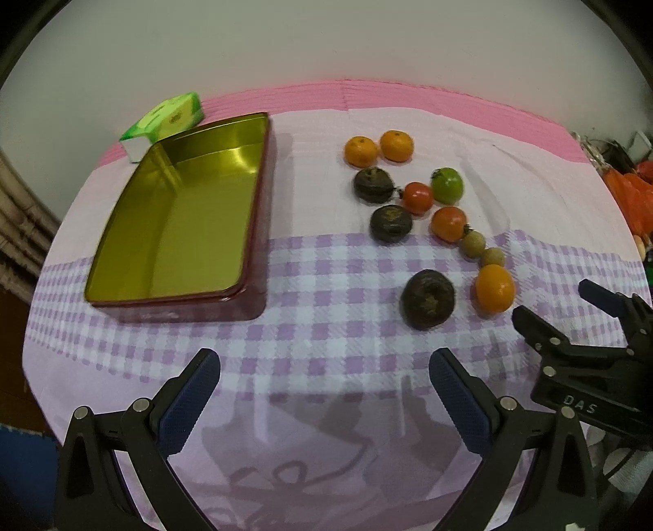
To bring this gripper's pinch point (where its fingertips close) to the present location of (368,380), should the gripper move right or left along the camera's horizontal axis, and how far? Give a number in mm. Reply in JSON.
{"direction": "right", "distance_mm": 31}

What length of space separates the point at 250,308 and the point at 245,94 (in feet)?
1.505

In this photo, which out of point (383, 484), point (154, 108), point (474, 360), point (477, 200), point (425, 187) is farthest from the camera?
point (154, 108)

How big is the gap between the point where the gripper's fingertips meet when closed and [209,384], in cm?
6.3

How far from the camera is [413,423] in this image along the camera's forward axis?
0.149 metres

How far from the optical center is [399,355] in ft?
0.567

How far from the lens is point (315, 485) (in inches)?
5.20

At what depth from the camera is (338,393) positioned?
16.3 cm

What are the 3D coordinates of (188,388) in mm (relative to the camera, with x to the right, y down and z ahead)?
(-51, 41, 77)

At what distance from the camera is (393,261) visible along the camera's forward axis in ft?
0.681

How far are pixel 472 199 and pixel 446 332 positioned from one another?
0.529 feet

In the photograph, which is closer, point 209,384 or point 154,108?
point 209,384

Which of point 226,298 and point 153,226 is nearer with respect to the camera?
point 226,298

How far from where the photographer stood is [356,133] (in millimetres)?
295

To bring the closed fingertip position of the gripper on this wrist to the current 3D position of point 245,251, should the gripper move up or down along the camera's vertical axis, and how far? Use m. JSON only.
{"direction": "up", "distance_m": 0.052}

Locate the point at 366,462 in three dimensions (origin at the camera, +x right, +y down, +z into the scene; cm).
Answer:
(2.9, 12.7, 13.9)

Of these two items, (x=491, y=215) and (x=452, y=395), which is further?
(x=491, y=215)

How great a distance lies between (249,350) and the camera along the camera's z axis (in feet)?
0.587

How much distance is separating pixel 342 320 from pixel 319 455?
0.102 meters

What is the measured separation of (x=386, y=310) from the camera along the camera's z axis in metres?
0.189

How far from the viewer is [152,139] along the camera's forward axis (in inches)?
10.58

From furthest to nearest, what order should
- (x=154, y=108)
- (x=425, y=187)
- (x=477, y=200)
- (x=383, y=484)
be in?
(x=154, y=108)
(x=477, y=200)
(x=425, y=187)
(x=383, y=484)

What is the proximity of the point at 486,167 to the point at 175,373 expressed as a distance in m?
0.417

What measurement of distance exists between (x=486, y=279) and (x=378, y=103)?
13.16 inches

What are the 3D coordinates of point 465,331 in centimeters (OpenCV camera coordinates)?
(11.4, 4.2, 17.8)

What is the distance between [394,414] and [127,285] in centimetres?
28.1

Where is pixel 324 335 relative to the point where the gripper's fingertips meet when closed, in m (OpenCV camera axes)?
(0.000, 0.008, 0.052)
